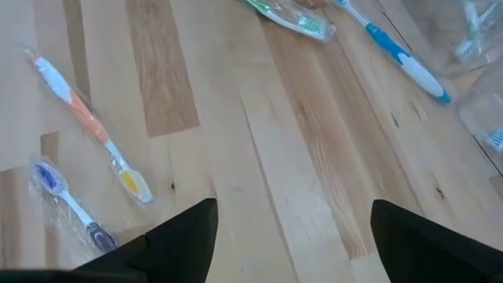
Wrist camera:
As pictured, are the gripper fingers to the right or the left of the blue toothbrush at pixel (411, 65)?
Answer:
Left
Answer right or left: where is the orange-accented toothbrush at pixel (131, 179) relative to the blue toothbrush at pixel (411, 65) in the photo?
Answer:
Left
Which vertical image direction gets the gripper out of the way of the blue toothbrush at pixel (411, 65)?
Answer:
Down
